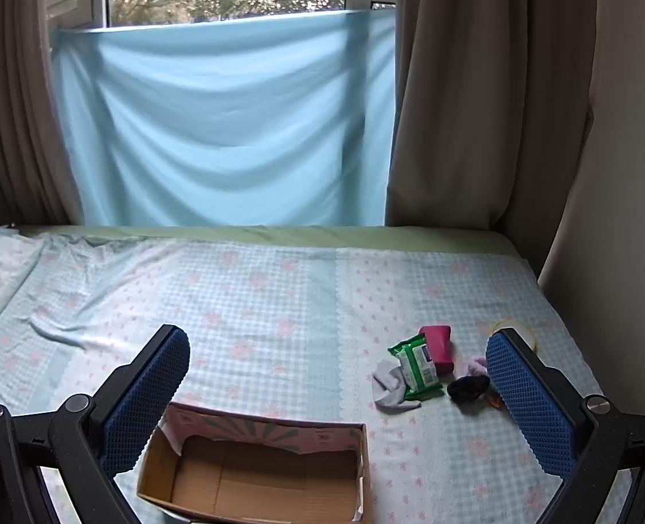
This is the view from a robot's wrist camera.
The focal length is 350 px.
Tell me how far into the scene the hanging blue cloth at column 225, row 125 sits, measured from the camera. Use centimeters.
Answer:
Approx. 107.5 cm.
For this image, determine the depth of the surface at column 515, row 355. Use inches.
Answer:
Approx. 3.7 in.
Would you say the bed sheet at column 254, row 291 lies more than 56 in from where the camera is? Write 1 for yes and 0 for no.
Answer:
0
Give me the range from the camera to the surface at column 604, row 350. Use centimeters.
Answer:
Approx. 69.9 cm.
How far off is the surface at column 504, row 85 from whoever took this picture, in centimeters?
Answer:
Approx. 72.4 cm.
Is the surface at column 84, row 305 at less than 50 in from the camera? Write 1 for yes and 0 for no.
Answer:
1
